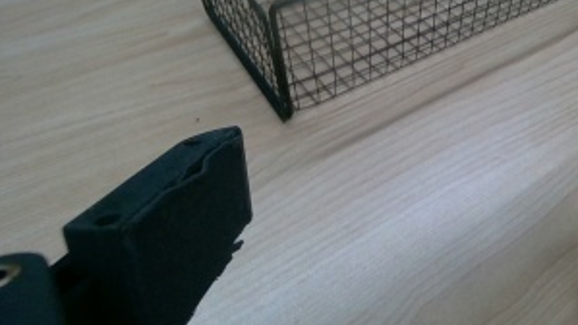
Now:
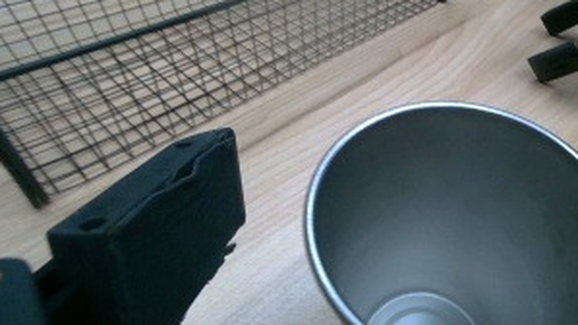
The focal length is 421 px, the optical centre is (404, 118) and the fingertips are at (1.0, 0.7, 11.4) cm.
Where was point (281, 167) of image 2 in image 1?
[484, 113]
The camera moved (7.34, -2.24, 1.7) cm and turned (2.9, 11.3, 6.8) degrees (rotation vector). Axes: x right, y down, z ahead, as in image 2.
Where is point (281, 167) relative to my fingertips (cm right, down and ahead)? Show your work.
Same point in image 1: (484, 113)
Lens distortion: small
Without the rotation = (484, 113) rotated by (-2.9, -11.3, -6.8) degrees = (400, 130)
Shift in x = 400 - 281 = 119 px
Pixels from centre = 400 - 404 = -4 px
Depth = (focal length * move right - pixels from centre * move ahead) / shift = (421 * 7.34 - (-4) * 1.7) / 119 = (3090.14 - (-6.8)) / 119 = 3096.94 / 119 = 26.0 cm
Right of the camera = (x - centre x) * depth / focal length = (281 - 404) * 26.0 / 421 = -7.6 cm
Down from the camera = (y - centre y) * depth / focal length = (167 - 118) * 26.0 / 421 = 3.0 cm
From the fingertips = (right, down, depth) - fingertips = (-7.6, 3.0, 26.0) - (1.0, 0.7, 11.4) = (-8.6, 2.3, 14.6) cm
Is that point where the fingertips would close? no
